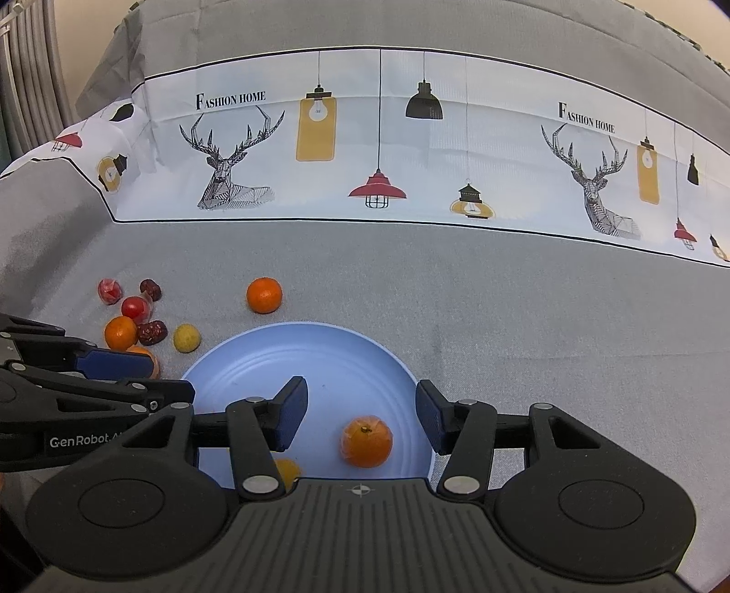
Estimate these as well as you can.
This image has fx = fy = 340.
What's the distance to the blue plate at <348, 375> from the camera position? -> about 0.273m
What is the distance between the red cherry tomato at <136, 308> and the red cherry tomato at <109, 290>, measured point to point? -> about 0.062m
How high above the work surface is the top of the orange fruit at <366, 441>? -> about 0.040m
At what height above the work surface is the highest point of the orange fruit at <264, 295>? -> about 0.019m
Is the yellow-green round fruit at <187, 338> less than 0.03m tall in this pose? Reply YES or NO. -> YES
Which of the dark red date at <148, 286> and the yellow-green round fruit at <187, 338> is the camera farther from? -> the dark red date
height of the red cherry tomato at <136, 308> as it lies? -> about 0.028m
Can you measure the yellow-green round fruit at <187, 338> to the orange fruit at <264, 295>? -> about 0.086m
